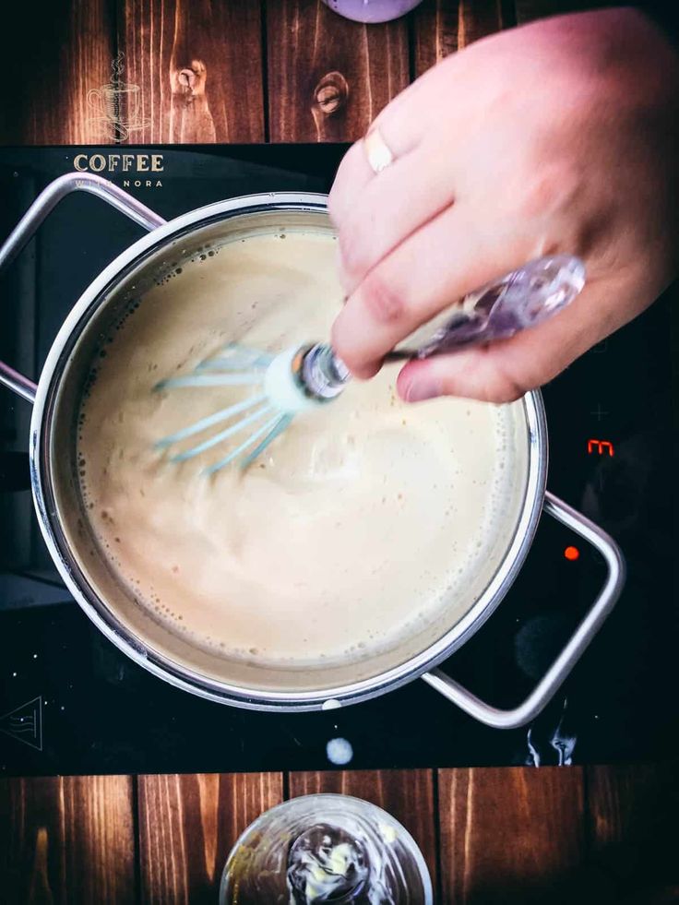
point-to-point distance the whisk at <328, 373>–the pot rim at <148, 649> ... 13.1 centimetres
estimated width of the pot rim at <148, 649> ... 19.8 centimetres
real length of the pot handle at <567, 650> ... 9.5 centimetres
